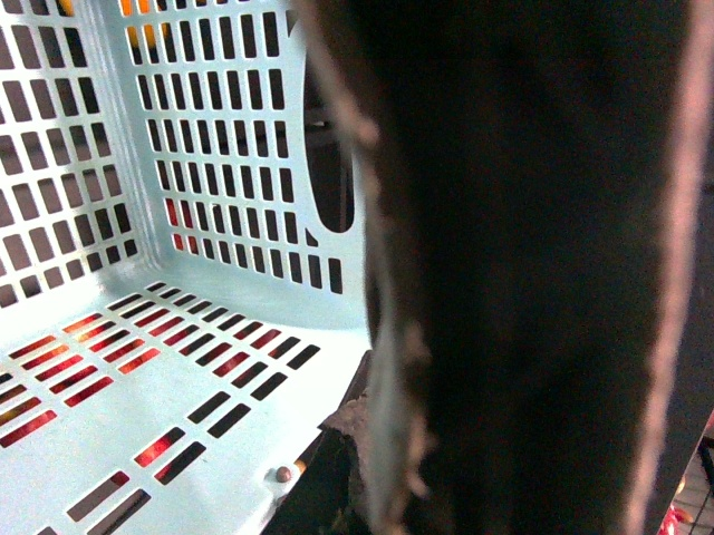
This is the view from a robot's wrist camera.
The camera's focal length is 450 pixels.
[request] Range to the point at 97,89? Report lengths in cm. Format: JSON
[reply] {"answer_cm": 28.3}
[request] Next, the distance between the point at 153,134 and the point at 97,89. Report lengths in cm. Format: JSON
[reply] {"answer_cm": 5.5}
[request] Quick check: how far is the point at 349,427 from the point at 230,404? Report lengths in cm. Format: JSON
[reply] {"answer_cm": 16.9}
